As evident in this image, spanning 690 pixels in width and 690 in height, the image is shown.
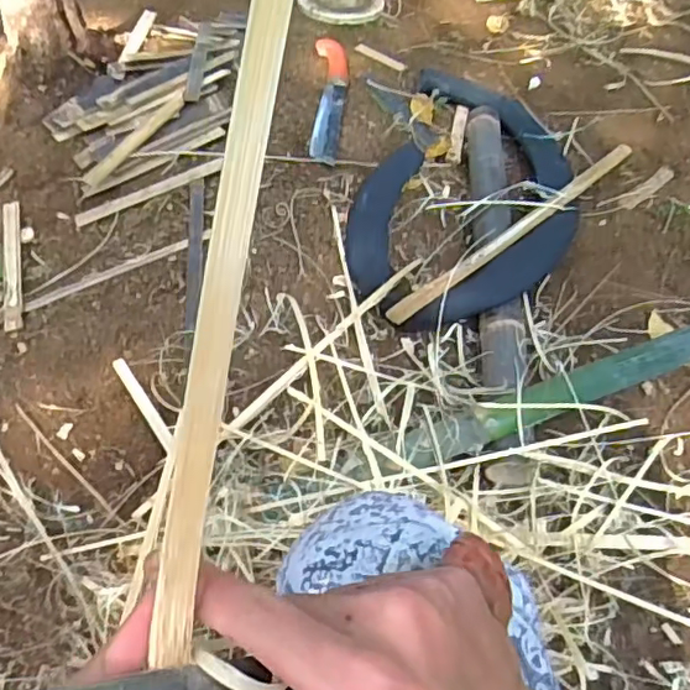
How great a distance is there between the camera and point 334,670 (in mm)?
212

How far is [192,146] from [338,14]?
642mm

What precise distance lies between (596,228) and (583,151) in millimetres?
212

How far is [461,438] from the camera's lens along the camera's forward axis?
846 millimetres

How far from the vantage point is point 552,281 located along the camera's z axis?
1.10 m

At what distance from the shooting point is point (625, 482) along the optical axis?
0.86 meters

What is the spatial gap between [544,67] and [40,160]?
1039mm

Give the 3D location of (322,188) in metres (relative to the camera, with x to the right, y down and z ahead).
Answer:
(-0.039, -0.266, 1.177)

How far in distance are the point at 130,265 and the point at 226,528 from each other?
45.2cm

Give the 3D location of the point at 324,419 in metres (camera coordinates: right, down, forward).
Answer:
(-0.026, 0.094, 0.871)

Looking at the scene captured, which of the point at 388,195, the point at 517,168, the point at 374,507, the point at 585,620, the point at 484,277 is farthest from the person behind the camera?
the point at 517,168

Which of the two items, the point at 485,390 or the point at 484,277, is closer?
the point at 485,390

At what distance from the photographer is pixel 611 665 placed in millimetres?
745

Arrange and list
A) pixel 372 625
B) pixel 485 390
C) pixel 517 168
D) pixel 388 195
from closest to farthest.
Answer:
pixel 372 625 < pixel 485 390 < pixel 388 195 < pixel 517 168

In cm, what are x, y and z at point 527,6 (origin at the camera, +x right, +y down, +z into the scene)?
(43.9, -81.4, 166.5)

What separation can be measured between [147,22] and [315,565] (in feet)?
4.22

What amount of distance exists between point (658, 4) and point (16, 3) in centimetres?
141.5

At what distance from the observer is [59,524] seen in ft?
2.80

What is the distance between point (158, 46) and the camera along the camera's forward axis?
4.166 ft

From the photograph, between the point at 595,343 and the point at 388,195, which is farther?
the point at 388,195

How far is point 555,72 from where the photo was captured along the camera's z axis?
58.20 inches

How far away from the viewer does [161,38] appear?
1.31m

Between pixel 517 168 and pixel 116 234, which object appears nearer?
pixel 116 234
